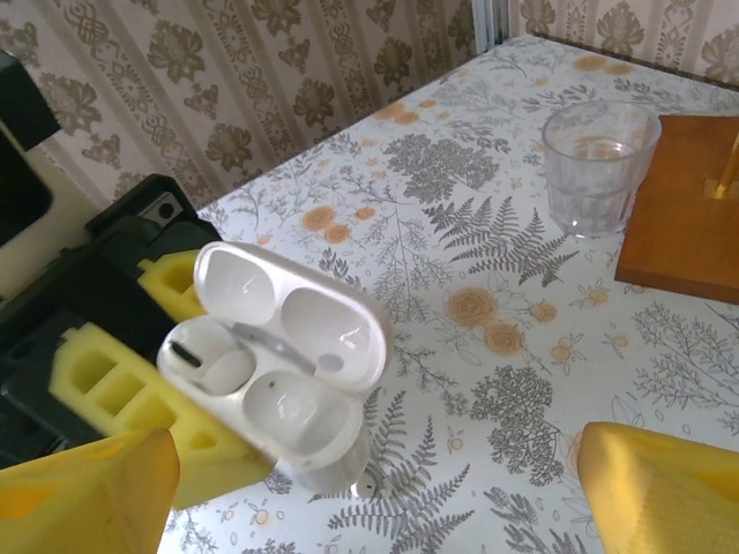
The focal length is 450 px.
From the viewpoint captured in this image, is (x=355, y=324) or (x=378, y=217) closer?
(x=355, y=324)

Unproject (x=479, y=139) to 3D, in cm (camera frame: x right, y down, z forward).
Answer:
(12.7, -16.3, 53.3)

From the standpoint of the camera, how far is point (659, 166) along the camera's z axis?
403mm

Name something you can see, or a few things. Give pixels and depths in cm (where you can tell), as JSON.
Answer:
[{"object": "clear glass", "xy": [601, 162]}, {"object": "case", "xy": [283, 404], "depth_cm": 10.2}]

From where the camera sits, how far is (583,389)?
0.310 meters

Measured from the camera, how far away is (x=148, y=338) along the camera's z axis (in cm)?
15.5

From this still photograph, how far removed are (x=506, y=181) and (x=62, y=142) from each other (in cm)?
52.7

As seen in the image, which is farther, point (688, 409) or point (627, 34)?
point (627, 34)

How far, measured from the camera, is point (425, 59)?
2.373 ft

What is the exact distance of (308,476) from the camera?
98 mm

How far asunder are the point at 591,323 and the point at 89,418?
33.0cm

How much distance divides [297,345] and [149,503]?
1.66 inches

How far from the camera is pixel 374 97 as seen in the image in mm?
717

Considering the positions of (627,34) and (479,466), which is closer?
(479,466)

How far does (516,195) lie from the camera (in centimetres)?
45.4

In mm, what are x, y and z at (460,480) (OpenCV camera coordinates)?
(57, 133, 293)

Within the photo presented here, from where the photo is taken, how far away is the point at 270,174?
601 millimetres

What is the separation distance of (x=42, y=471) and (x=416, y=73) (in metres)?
0.760
